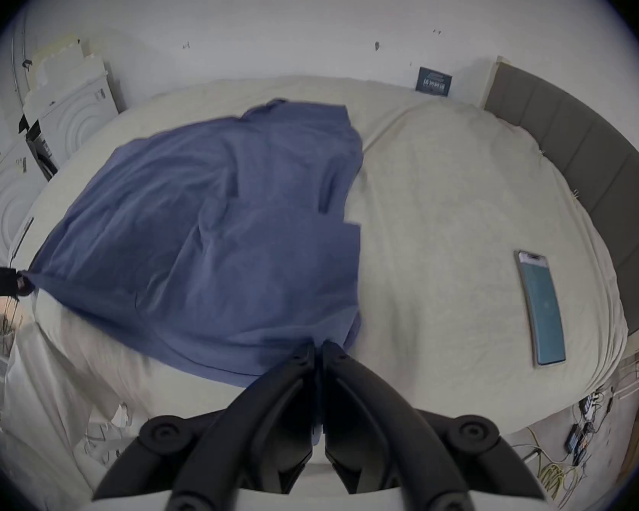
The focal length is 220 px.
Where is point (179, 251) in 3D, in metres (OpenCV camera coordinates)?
(-0.145, -0.005, 0.195)

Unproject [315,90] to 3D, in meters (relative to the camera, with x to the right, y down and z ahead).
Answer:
(-0.010, -0.502, 0.537)

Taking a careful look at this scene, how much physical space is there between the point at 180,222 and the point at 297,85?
657mm

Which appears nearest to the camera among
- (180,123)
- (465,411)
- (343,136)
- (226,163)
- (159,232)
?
(465,411)

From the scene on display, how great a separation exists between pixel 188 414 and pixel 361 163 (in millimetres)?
346

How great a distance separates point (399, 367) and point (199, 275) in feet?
0.628

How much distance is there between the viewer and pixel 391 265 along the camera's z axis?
20.7 centimetres

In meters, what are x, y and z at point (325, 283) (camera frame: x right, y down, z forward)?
(0.005, 0.024, 0.181)

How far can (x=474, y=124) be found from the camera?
1.530 feet

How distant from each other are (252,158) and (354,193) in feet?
0.493

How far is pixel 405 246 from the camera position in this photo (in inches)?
8.70

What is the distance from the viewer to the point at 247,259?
0.187 meters

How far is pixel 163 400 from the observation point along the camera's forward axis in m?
0.130

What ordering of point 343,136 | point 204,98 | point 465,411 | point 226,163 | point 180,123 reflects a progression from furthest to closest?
point 204,98 > point 180,123 > point 343,136 > point 226,163 > point 465,411

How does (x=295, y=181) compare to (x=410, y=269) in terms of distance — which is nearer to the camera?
(x=410, y=269)

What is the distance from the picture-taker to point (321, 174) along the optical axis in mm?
253

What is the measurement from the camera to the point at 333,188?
0.249 meters

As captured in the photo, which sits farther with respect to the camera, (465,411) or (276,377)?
(465,411)

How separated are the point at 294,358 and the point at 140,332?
0.171 metres

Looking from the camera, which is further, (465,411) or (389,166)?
(389,166)

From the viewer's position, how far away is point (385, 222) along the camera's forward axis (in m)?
0.237

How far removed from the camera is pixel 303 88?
0.552 m

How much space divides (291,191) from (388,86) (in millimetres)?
817
